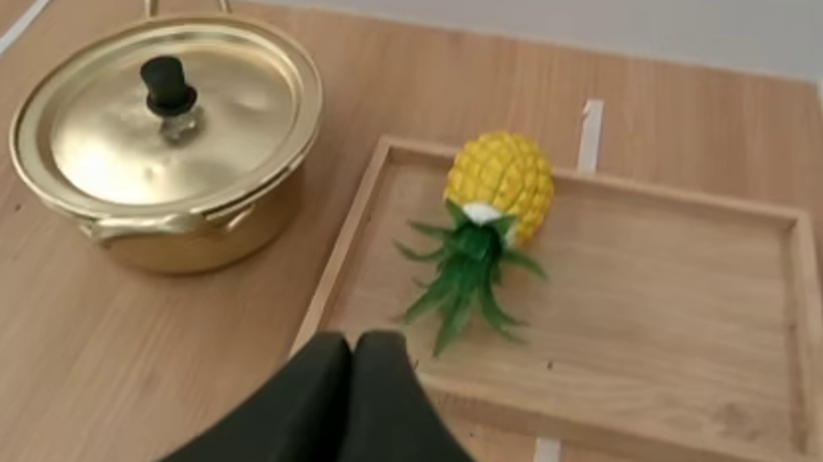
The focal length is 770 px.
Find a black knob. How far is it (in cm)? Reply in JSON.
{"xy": [165, 86], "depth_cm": 41.2}
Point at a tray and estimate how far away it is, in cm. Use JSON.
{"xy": [756, 351], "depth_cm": 40.0}
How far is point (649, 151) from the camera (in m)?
0.513
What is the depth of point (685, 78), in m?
0.562
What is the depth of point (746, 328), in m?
0.410
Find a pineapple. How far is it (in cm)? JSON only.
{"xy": [496, 187], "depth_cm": 40.6}
